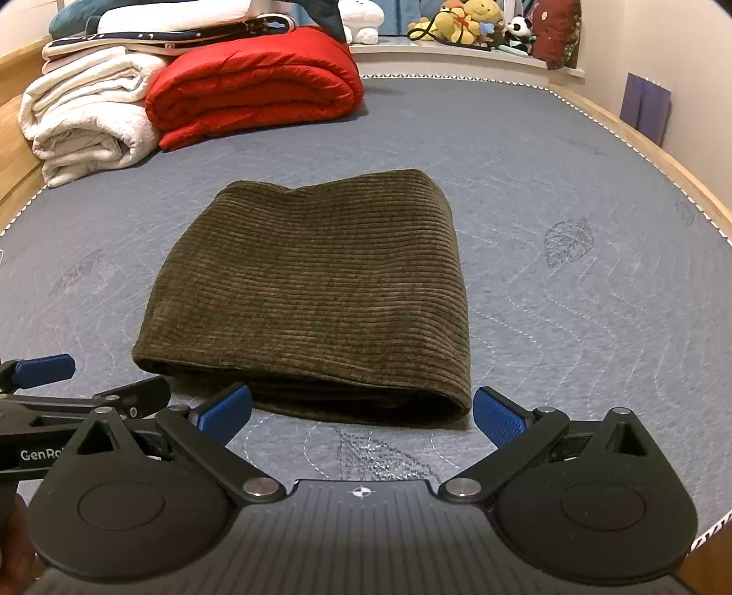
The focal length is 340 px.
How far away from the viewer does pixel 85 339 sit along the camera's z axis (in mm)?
335

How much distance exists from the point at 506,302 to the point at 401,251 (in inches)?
5.34

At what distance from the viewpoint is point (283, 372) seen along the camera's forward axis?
22.3cm

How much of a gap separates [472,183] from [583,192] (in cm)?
21.9

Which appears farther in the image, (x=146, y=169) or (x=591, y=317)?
(x=146, y=169)

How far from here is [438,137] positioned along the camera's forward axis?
0.656 metres

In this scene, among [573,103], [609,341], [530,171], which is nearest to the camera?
[609,341]

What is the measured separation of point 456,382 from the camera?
21.8 centimetres

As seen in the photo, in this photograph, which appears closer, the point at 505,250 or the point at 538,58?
the point at 505,250

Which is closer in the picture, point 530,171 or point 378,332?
point 378,332

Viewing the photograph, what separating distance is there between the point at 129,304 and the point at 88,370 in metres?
0.106

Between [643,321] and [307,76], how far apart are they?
0.786 m

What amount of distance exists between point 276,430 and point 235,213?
22.1 centimetres

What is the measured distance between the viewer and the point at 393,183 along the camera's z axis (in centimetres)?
33.3

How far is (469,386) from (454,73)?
131.3 cm

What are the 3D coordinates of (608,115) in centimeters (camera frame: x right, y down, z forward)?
(81.2, -64.4, 78.3)

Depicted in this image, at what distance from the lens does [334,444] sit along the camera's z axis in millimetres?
253

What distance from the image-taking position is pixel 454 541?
1.70 inches

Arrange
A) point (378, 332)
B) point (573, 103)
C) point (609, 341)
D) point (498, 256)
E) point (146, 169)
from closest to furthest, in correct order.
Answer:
point (378, 332)
point (609, 341)
point (498, 256)
point (146, 169)
point (573, 103)

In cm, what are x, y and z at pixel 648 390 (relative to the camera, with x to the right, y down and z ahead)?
(28.9, 8.3, 25.2)

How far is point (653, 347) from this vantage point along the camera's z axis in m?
0.285

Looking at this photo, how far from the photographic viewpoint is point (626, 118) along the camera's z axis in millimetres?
830

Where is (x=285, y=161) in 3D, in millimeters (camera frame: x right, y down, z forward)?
(-150, -283, 606)
